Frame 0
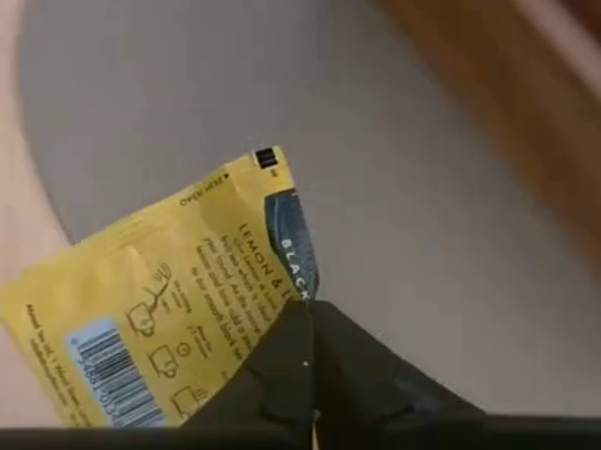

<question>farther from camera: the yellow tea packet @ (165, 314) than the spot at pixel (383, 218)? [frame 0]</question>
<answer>no</answer>
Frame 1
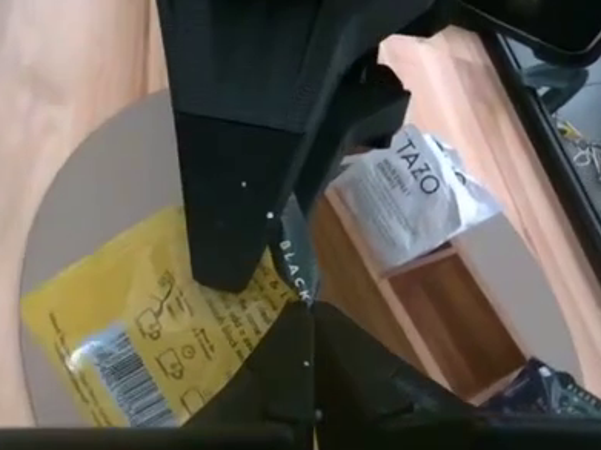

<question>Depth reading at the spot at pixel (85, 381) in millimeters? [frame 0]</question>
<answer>103</answer>
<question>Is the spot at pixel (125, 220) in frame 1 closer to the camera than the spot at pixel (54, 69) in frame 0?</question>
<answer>no</answer>
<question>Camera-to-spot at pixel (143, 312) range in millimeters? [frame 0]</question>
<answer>106</answer>
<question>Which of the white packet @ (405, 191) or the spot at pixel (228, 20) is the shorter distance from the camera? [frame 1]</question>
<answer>spot at pixel (228, 20)</answer>
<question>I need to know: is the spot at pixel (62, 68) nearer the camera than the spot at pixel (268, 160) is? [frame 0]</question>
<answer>no</answer>
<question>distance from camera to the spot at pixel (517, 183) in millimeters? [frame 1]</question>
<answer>477</answer>
